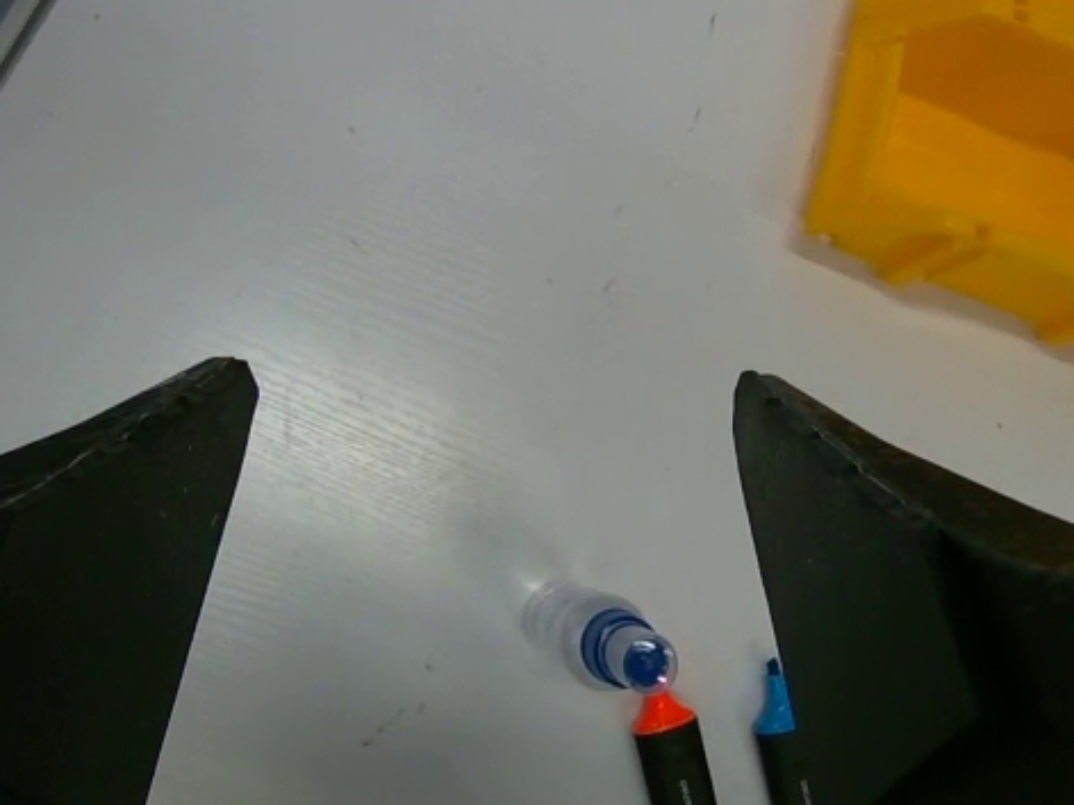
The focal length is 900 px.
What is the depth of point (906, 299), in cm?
44.3
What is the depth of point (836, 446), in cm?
10.6
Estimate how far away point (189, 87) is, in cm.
41.2
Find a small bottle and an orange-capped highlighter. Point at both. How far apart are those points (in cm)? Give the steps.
Small bottle: at (592, 628), depth ≈ 27.8 cm
Orange-capped highlighter: at (667, 726), depth ≈ 35.9 cm
Difference in the image plane ≈ 8.0 cm
Depth difference = 35.9 - 27.8 = 8.1 cm
Total distance = sqrt(difference in the image plane^2 + depth difference^2) = sqrt(8.0^2 + 8.1^2) = 11.4 cm
